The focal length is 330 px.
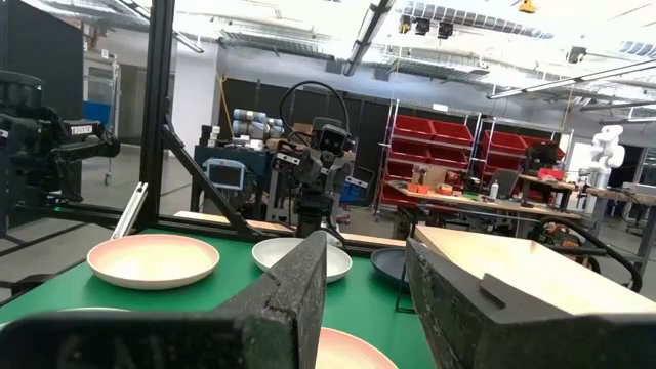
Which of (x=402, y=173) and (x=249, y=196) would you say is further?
(x=402, y=173)

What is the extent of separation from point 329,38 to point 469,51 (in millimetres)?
1809

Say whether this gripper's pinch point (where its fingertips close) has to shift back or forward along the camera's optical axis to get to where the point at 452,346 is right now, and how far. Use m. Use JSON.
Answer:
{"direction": "back", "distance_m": 0.037}

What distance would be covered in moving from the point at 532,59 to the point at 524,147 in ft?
4.193

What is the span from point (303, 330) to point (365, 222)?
12.007 feet

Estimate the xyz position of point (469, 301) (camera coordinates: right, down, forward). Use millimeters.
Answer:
(27, 23, 64)

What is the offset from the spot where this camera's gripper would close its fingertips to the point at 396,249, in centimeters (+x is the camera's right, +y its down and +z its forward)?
(14.0, 12.5, 63.6)

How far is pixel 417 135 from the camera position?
3.743 metres

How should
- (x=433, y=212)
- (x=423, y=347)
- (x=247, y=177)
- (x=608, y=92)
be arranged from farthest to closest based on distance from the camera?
1. (x=608, y=92)
2. (x=433, y=212)
3. (x=247, y=177)
4. (x=423, y=347)

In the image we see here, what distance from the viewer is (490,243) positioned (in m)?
0.473

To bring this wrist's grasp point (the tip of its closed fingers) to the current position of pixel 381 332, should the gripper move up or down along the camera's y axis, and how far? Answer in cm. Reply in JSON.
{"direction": "down", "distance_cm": 18.8}

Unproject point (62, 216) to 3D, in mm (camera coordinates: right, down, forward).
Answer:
(-572, 67, 706)

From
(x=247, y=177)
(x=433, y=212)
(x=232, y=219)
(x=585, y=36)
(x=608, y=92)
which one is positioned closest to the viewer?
(x=232, y=219)

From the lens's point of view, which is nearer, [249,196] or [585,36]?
[249,196]

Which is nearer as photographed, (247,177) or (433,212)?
(247,177)

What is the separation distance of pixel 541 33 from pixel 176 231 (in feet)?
13.365

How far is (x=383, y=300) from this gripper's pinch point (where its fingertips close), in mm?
487

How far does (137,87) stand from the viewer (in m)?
4.225

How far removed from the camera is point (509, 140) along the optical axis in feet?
12.619

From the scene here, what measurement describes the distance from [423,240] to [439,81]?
15.998ft

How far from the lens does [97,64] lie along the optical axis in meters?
3.716

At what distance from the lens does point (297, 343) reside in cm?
6.4

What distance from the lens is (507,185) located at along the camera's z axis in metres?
3.397

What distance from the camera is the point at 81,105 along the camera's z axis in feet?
9.544

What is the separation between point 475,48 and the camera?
4185mm

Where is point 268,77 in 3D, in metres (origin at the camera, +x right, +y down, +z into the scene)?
(-0.886, -1.568, 4.827)

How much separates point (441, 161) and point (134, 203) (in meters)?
3.551
